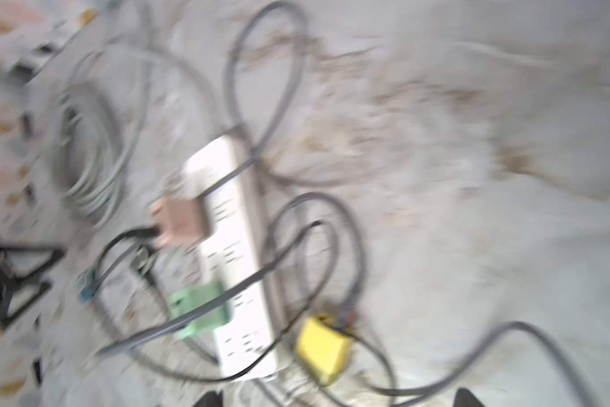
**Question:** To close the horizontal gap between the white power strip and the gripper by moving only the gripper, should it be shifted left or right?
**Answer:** left

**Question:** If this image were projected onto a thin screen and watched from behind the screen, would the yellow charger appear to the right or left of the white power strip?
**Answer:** left

